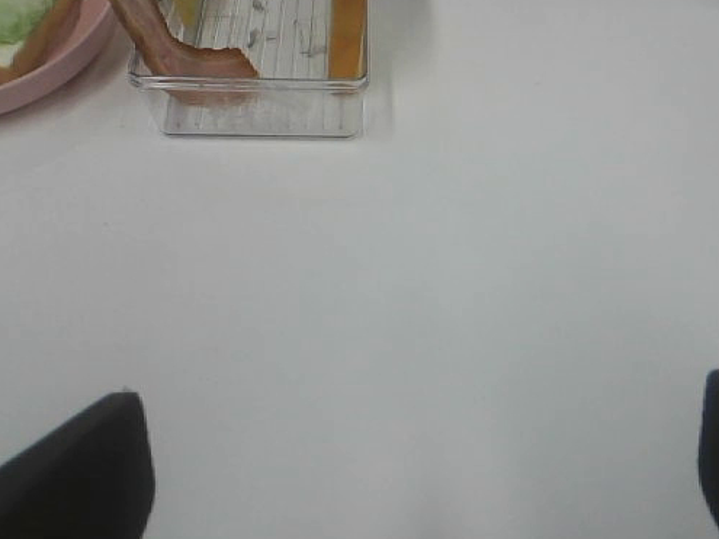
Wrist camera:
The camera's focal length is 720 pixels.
Is the white bread slice at (x=0, y=64) within 20in of the gripper's fingertips, taking the shortest straight path? Answer: yes
The white bread slice at (x=0, y=64) is where the bacon at (x=169, y=57) has to end up. Which way does it move, left or right? Answer: left
